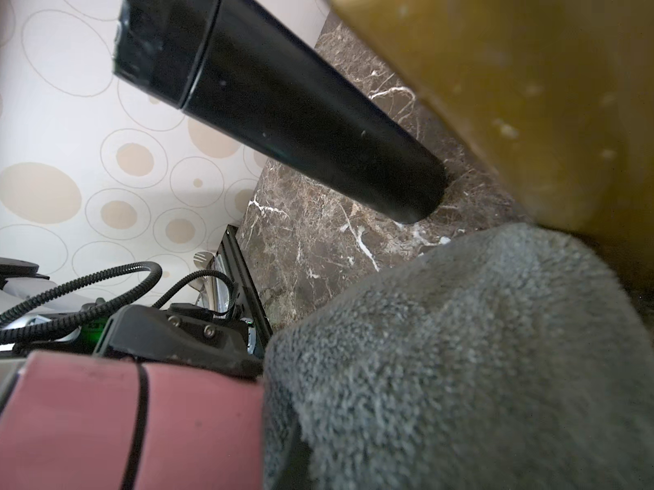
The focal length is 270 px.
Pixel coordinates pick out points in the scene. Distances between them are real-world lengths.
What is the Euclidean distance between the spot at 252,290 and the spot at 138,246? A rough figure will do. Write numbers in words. thirty-one centimetres
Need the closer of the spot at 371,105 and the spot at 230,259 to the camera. the spot at 371,105
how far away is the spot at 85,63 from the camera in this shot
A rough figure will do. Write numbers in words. forty-three centimetres
